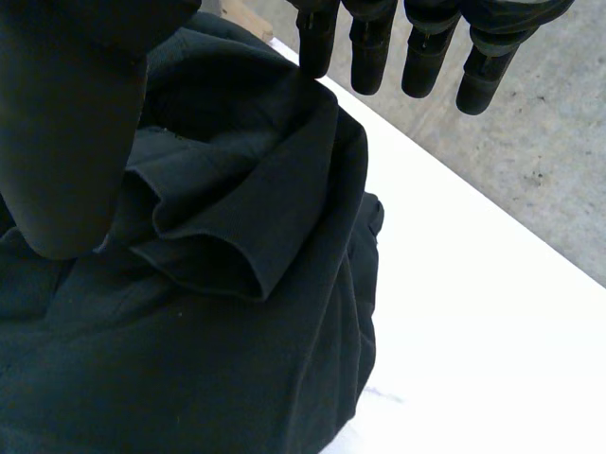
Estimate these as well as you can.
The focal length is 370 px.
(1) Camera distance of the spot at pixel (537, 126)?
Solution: 22.4 inches, roughly.
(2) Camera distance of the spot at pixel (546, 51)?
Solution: 21.2 inches, roughly.
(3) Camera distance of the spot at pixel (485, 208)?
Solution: 22.7 inches, roughly.
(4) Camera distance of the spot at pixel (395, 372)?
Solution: 10.1 inches, roughly.
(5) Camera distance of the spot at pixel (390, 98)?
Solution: 27.5 inches, roughly.
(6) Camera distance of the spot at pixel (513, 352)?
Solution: 12.9 inches, roughly.
